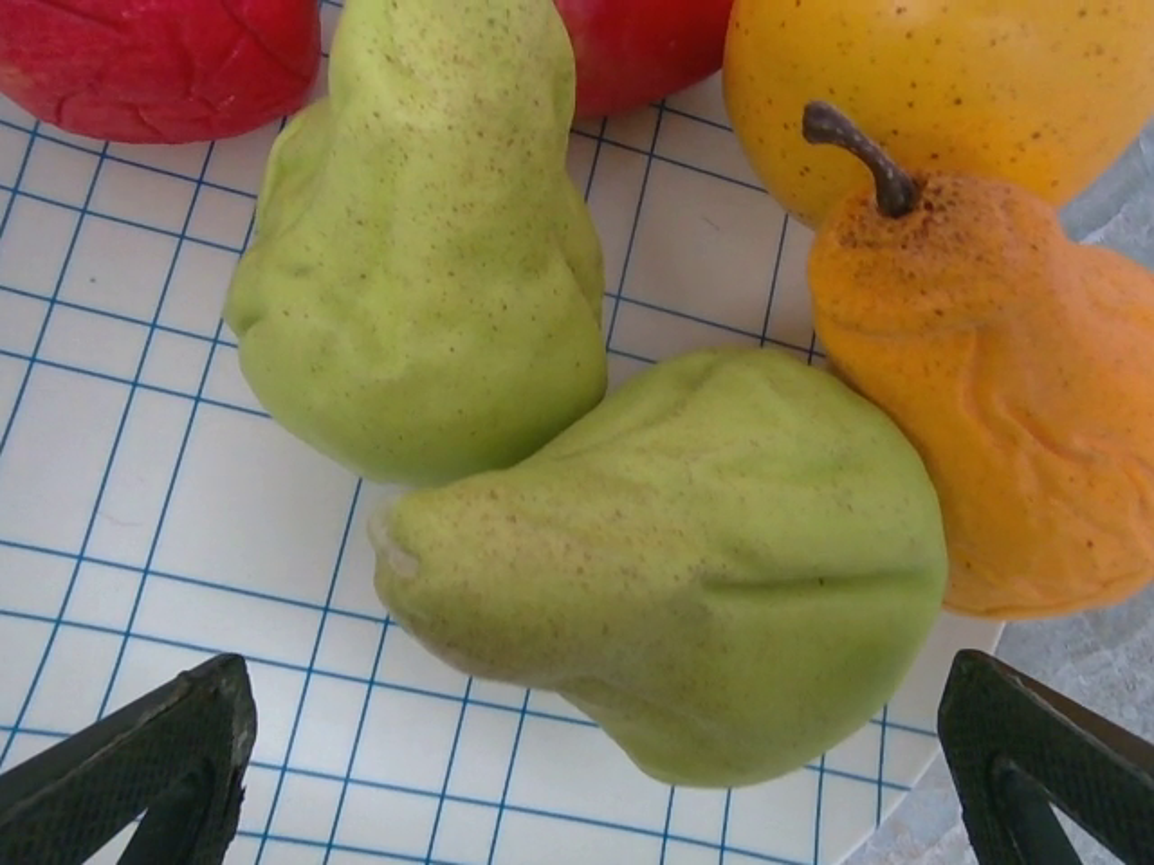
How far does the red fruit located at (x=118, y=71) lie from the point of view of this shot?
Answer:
11 centimetres, roughly.
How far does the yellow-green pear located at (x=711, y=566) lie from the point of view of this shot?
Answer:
9 centimetres, roughly.
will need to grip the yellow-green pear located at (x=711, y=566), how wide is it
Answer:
7 centimetres
